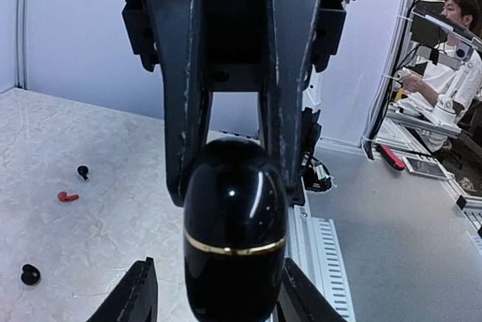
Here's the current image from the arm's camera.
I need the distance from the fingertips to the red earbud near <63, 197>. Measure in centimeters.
roughly 38.4cm
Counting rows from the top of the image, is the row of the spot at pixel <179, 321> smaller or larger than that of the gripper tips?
larger
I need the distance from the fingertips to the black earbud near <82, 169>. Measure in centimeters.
roughly 43.1cm
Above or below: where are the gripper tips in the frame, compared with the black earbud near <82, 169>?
below
